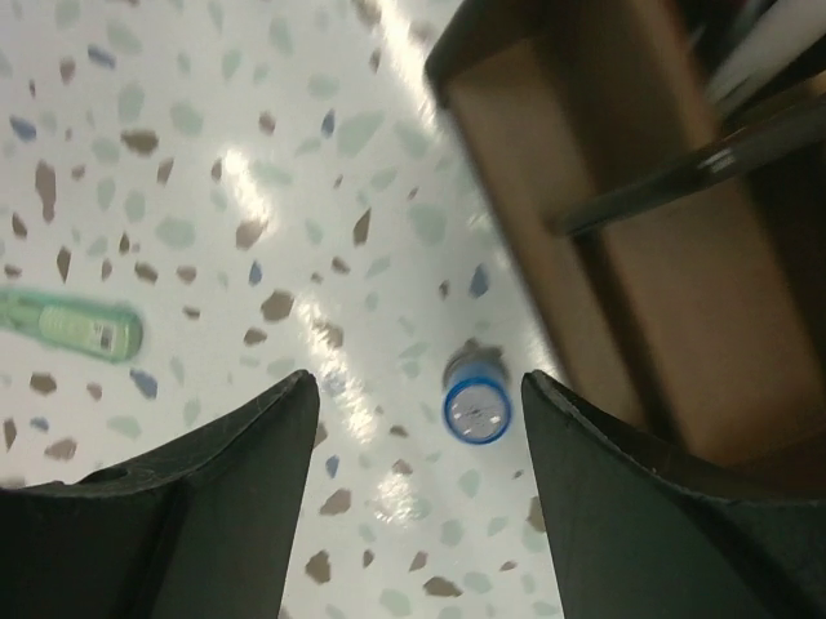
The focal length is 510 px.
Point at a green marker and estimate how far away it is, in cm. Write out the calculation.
Location: (90, 328)
Edges: (65, 347), (74, 299)
Span in pixels = sqrt((74 - 65)^2 + (347 - 299)^2) = 49 px
Actual span: about 2.6 cm
Distance from the camera = focal length * actual span / span in pixels = 510 * 2.6 / 49 = 27.1 cm
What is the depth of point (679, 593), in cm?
6.3
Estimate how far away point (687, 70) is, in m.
0.119
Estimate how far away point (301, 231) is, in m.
0.260
